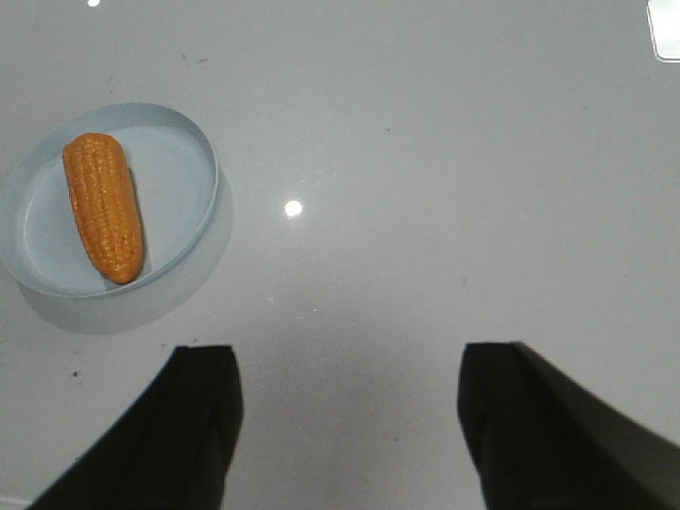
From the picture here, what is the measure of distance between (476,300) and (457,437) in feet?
0.308

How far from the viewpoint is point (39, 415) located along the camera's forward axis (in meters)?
0.368

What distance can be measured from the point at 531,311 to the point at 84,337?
1.063ft

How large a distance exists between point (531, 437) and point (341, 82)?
1.423 feet

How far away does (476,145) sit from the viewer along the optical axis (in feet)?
1.417

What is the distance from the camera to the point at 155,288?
0.404 m

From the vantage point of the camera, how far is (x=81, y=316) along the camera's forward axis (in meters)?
0.400

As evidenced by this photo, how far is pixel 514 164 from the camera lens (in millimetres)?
420

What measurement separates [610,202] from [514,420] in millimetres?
359

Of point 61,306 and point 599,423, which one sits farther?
point 61,306

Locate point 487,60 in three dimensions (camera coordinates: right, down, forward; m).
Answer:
(0.135, -0.164, 0.472)

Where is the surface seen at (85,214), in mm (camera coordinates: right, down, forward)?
(-186, -21, 390)

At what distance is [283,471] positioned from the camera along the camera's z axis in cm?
33.5

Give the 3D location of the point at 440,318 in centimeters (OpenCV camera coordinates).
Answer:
(7.3, 5.3, 36.9)

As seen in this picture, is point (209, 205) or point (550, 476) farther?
point (209, 205)

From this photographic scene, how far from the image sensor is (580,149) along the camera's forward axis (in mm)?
419

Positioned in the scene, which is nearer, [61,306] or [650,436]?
[650,436]

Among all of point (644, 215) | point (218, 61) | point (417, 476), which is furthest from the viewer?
point (218, 61)

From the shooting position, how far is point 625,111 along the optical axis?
0.431 metres

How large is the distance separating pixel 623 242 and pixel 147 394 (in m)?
0.376

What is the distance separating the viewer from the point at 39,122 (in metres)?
0.496

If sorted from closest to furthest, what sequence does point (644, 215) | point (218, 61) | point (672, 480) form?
point (672, 480) < point (644, 215) < point (218, 61)

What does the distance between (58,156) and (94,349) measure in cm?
18.6
